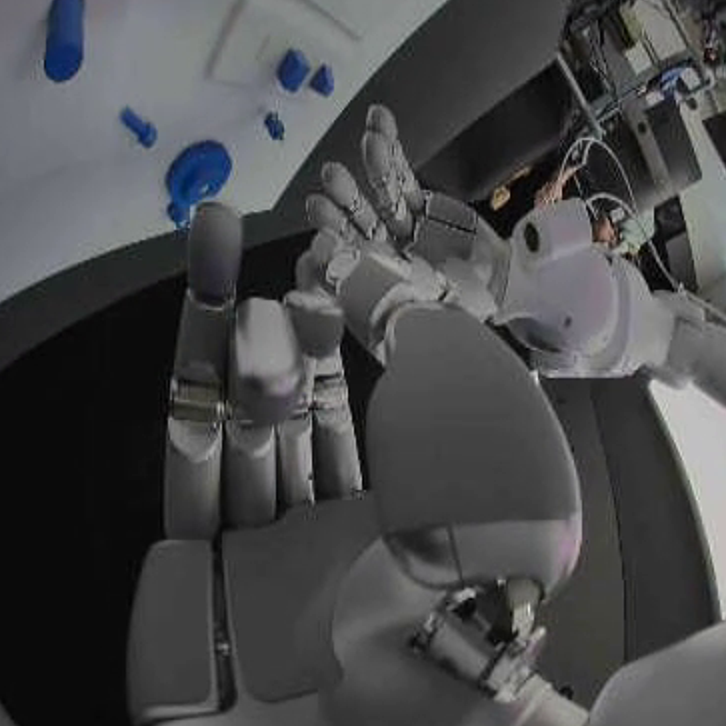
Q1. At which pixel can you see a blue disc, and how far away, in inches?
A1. (197, 173), 7 inches

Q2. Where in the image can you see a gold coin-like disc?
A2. I don't see any gold coin-like disc in this image.

